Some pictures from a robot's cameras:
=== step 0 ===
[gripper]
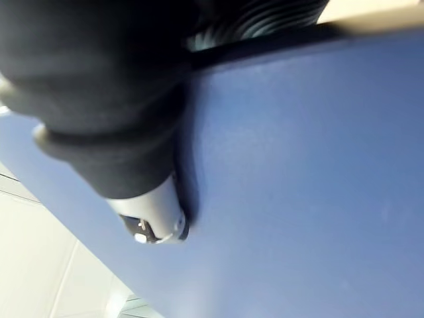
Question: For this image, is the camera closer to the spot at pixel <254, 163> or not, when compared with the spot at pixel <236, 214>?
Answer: yes

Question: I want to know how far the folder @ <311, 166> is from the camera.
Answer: roughly 6.9 centimeters

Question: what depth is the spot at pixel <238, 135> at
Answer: roughly 7.2 centimeters

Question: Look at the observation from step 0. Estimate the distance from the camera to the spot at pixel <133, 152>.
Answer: roughly 6.5 centimeters

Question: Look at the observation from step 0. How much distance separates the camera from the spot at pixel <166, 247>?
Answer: roughly 13.5 centimeters

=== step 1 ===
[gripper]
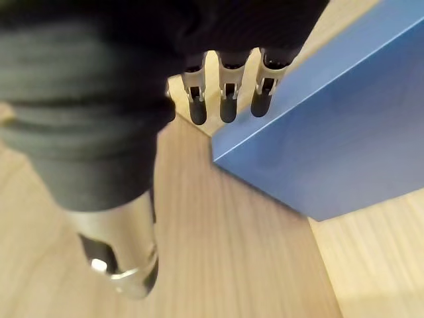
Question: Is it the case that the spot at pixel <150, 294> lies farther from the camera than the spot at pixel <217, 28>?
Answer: yes

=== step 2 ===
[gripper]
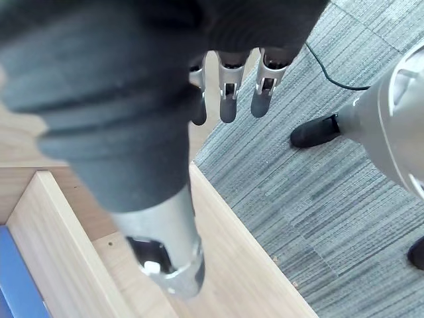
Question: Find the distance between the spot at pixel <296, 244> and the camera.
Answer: roughly 57.4 centimeters

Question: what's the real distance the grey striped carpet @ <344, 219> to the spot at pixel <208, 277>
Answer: roughly 41.9 centimeters

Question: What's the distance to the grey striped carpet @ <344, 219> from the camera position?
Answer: roughly 52.6 centimeters

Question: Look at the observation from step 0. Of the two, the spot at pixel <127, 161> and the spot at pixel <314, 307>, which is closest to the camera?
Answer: the spot at pixel <127, 161>

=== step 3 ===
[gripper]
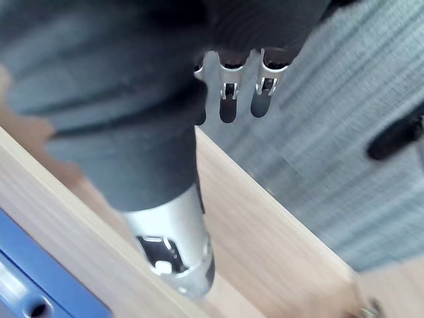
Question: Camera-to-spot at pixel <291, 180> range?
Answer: roughly 60.4 centimeters

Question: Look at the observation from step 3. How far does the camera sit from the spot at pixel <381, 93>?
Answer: roughly 47.0 centimeters

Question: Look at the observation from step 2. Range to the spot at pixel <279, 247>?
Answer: roughly 59.2 centimeters

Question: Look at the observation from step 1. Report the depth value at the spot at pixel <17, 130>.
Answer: roughly 5.0 centimeters

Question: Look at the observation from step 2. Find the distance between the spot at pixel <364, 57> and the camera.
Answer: roughly 49.5 centimeters

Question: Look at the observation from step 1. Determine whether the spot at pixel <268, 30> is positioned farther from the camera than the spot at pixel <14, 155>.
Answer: no

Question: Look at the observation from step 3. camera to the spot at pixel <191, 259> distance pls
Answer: roughly 7.1 centimeters

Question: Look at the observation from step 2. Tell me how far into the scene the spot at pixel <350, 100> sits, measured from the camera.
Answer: roughly 51.0 centimeters

